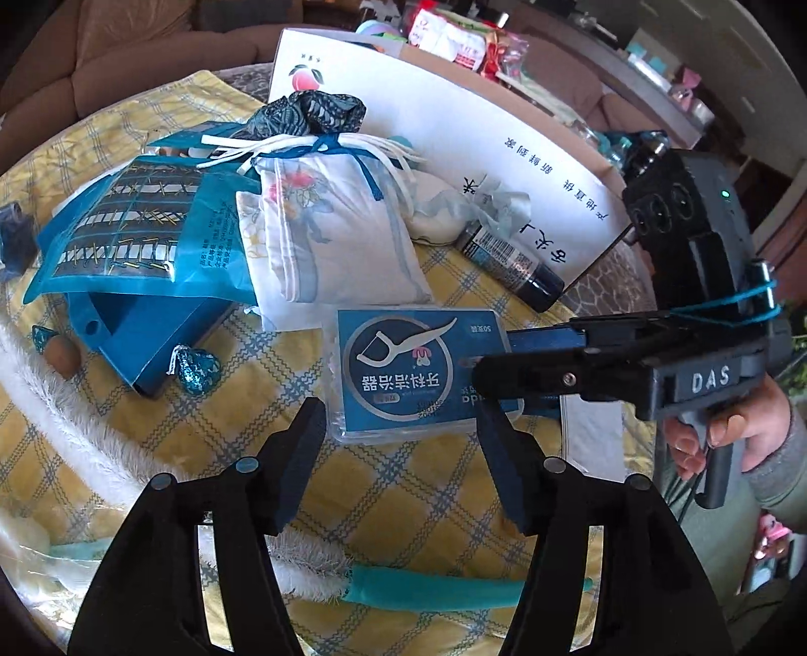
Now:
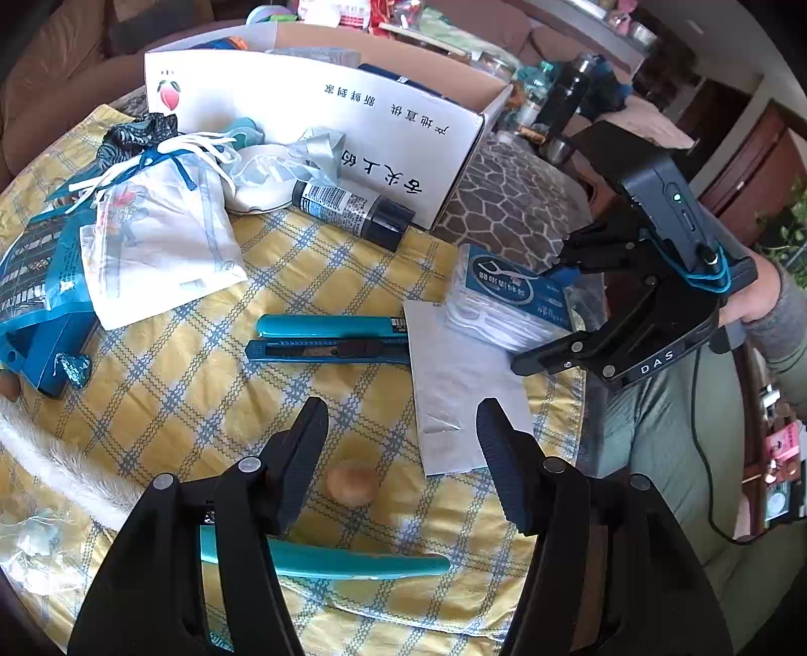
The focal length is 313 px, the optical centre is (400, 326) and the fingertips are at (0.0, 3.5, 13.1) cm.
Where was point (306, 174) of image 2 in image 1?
[479, 220]
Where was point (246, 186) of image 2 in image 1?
[424, 213]
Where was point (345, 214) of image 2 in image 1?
[510, 269]
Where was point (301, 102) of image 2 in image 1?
[475, 144]
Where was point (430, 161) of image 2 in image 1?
[583, 239]
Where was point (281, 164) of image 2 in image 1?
[461, 202]
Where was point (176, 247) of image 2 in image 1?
[369, 259]
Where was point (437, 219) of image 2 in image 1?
[566, 288]
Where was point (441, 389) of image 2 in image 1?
[580, 438]
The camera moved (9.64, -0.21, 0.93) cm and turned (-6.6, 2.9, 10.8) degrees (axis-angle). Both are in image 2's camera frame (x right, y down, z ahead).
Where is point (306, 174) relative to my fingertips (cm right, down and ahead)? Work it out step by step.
Same point in image 1: (479, 220)
Lens distortion: too large to triangulate
Depth by eye: about 19.6 cm
Right of the camera: about -6.7 cm
Down from the camera: about -10.8 cm
From the fingertips = (right, down, depth) - fingertips = (-6.7, -10.8, 19.6) - (0.0, 3.5, 13.1) = (-6.7, -14.3, 6.5) cm
Between the fingers? no
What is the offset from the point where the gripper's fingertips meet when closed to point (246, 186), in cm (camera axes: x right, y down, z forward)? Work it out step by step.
Same point in image 1: (424, 213)
Lens distortion: too large to triangulate
Depth by eye: about 18.3 cm
Right of the camera: about -10.7 cm
Down from the camera: about -9.8 cm
From the fingertips = (right, down, depth) - fingertips = (-10.7, -9.8, 18.3) - (0.0, 3.5, 13.1) = (-10.7, -13.3, 5.2) cm
Between the fingers? no
